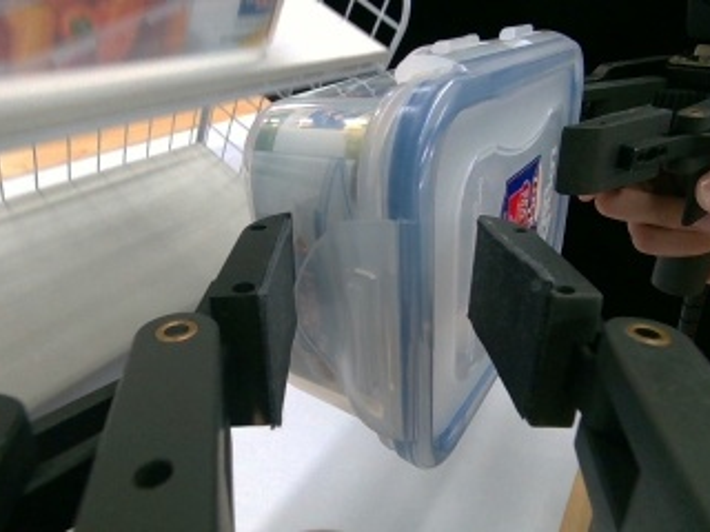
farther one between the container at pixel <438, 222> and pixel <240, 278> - The container at pixel <438, 222>
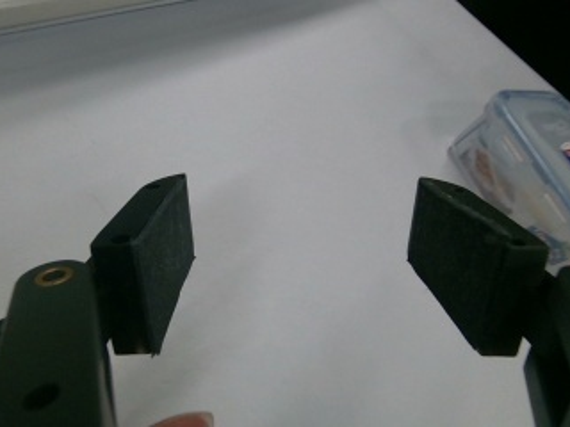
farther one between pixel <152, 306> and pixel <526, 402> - Pixel <526, 402>
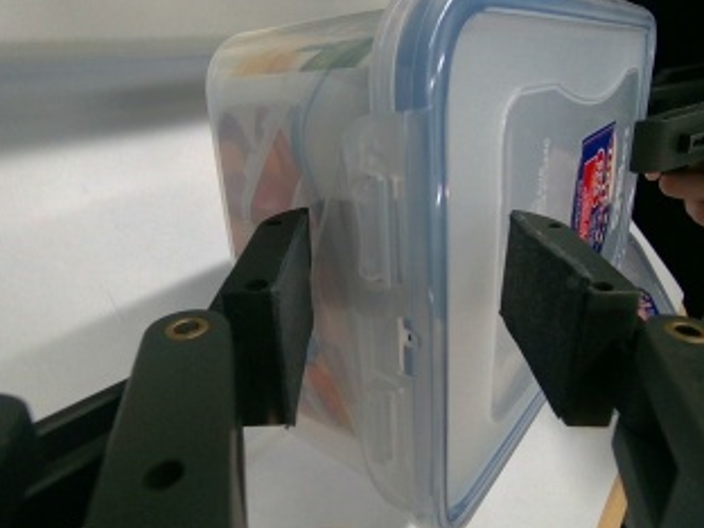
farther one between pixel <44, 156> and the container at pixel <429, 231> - Pixel <44, 156>
